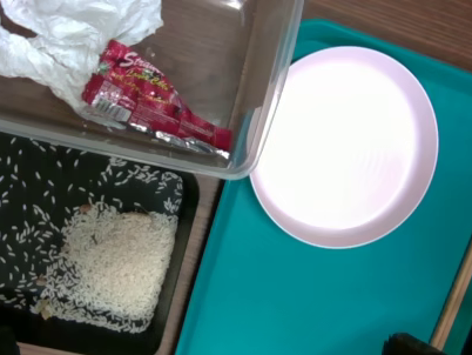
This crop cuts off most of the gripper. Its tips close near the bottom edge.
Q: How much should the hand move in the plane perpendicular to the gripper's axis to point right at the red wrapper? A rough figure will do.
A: Left: 6 cm / up: 2 cm.
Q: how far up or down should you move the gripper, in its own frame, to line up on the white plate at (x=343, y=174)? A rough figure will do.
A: Down: 6 cm.
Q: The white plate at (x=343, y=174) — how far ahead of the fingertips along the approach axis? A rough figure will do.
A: 28 cm.
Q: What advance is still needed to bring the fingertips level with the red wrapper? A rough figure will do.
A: 26 cm.
